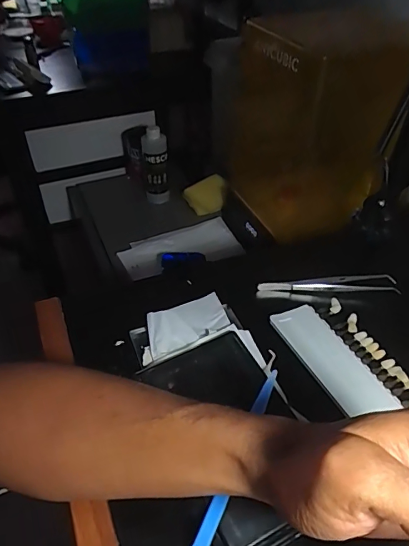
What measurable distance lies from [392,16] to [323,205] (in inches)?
16.69

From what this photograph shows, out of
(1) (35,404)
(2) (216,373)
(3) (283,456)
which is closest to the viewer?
(3) (283,456)

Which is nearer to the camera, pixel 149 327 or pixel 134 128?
pixel 149 327

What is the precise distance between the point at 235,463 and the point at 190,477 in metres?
0.031

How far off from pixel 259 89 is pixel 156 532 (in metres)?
0.858

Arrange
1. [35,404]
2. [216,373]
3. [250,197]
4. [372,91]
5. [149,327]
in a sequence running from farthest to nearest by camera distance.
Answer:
[372,91], [250,197], [149,327], [216,373], [35,404]

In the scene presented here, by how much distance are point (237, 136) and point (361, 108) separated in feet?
0.905

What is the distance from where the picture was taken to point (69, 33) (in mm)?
1090

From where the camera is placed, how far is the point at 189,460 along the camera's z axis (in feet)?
0.767

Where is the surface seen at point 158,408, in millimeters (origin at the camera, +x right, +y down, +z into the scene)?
(-26, 76, 247)

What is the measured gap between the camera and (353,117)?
951 millimetres

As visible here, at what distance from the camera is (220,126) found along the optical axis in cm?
101.9

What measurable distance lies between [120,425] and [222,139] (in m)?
0.898

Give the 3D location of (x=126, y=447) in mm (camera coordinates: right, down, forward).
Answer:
(-44, 99, 247)

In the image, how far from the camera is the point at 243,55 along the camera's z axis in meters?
0.810

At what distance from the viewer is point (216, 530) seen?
273 millimetres

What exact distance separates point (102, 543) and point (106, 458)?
71 millimetres

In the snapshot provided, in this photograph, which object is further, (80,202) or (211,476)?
(80,202)

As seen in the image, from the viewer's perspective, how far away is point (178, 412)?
0.243 m

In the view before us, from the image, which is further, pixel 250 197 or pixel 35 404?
pixel 250 197

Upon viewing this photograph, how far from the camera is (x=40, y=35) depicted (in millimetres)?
1274

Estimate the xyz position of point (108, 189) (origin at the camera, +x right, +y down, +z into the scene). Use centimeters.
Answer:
(-23.6, -20.6, 108.6)

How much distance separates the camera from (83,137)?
103.3 cm
